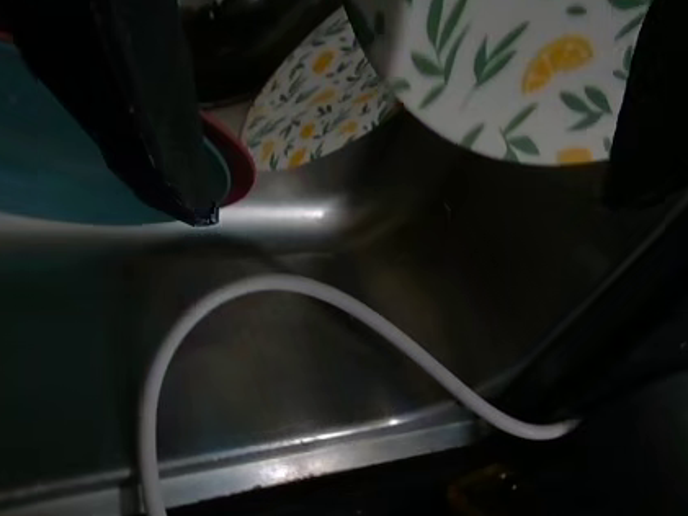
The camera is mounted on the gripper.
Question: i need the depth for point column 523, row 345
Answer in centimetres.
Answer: 39.0 centimetres

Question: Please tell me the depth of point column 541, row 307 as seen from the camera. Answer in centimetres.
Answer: 37.5 centimetres

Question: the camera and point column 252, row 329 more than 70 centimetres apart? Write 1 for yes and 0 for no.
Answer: 0

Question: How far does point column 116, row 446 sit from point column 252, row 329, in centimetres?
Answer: 10.0 centimetres

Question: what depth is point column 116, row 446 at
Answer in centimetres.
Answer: 29.4 centimetres

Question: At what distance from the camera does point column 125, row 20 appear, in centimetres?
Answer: 6.9 centimetres

